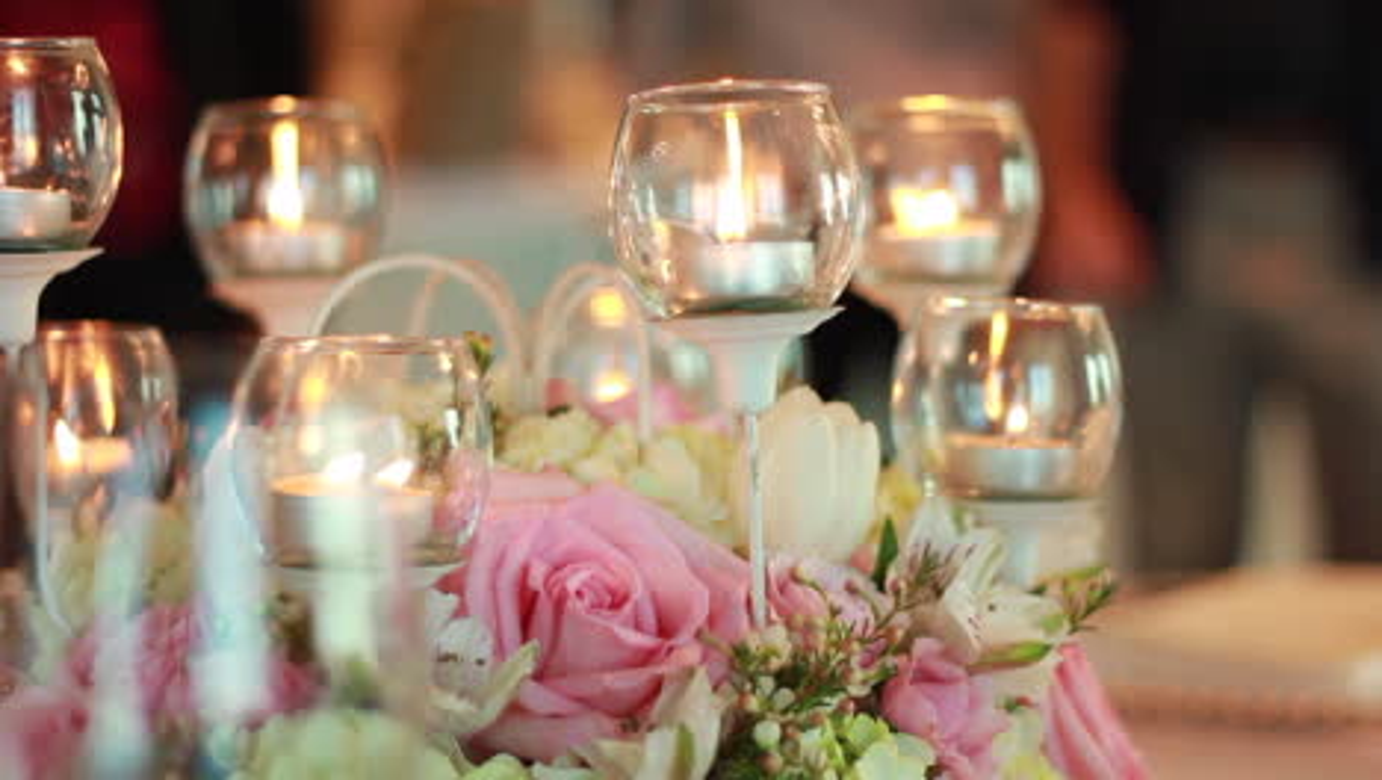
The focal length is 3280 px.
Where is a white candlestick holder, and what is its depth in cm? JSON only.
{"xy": [748, 394], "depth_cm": 83.2}
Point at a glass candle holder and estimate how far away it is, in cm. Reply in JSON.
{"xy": [90, 447], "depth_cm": 90.3}
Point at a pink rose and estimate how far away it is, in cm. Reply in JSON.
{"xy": [595, 610], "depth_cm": 80.6}
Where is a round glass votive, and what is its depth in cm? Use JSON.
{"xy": [361, 453], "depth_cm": 76.8}
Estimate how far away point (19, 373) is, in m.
0.898
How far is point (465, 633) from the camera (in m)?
0.794
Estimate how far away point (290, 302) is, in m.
1.125
